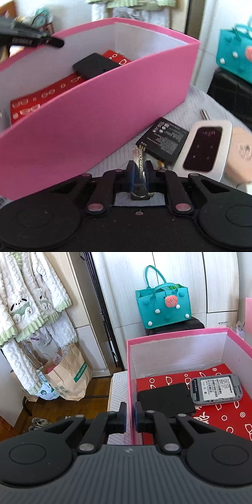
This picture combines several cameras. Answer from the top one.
width of the black battery near (163, 140): 2 inches
spatial distance the black battery near (163, 140) to the round peach compact near (244, 154): 4 inches
the pink box near (93, 120) camera depth: 5 inches
measured depth of the round peach compact near (244, 154): 6 inches
